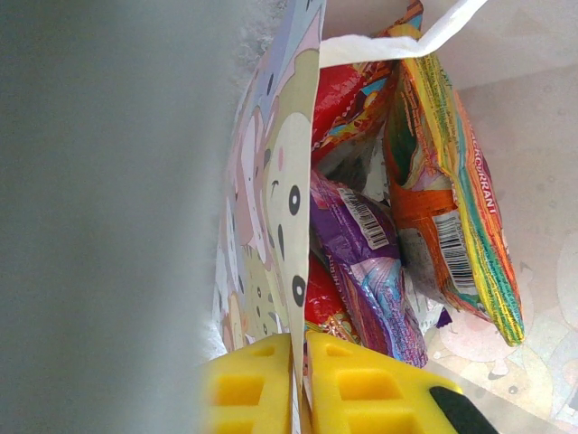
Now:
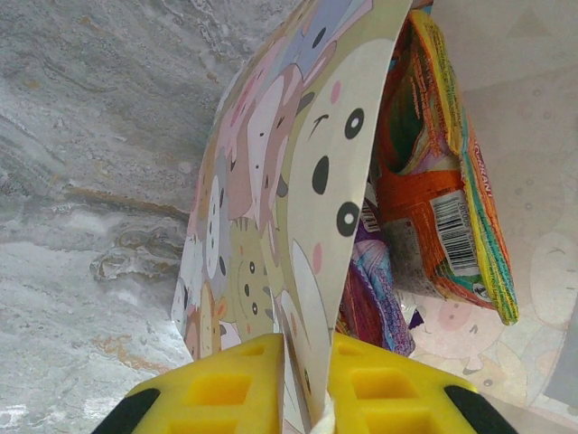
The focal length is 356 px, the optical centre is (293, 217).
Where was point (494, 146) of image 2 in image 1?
[512, 145]
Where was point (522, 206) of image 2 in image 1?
[544, 207]
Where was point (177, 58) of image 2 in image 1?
[198, 66]
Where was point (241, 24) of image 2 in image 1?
[259, 24]
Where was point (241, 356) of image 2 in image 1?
on the gripper
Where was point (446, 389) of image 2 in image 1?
on the gripper
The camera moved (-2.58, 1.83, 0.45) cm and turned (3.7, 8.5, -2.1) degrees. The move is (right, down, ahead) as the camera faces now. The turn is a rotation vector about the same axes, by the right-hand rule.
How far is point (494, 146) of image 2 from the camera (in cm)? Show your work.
Match in image 1: (512, 145)
Lens distortion: small
With the camera's turn undone = (512, 145) rotated by (-3.7, -8.5, 2.1) degrees = (445, 180)
Disparity in x = 445 - 494 = -49 px
Pixels from centre = 445 - 293 = 152 px
Depth = (focal length * move right - pixels from centre * move ahead) / disparity = (356 * (-2.58) - 152 * 0.45) / (-49) = (-918.48 - 68.4) / (-49) = -986.88 / (-49) = 20.1 cm
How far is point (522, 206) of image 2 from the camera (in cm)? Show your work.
Match in image 1: (544, 207)
Lens distortion: small
With the camera's turn undone = (544, 207) rotated by (-3.7, -8.5, 2.1) degrees = (472, 237)
Disparity in x = 472 - 522 = -50 px
Pixels from centre = 472 - 293 = 179 px
Depth = (focal length * move right - pixels from centre * move ahead) / disparity = (356 * (-2.58) - 179 * 0.45) / (-50) = (-918.48 - 80.55) / (-50) = -999.03 / (-50) = 20.0 cm
